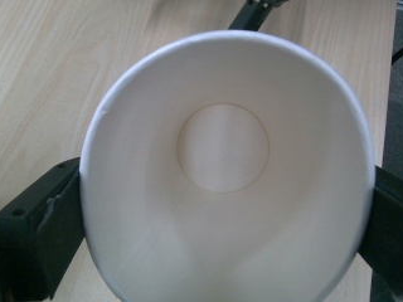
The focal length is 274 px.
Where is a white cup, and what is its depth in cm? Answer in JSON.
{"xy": [224, 170], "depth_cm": 14.4}
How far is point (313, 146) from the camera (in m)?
0.09
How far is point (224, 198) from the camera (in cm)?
13.9
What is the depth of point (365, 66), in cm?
23.2
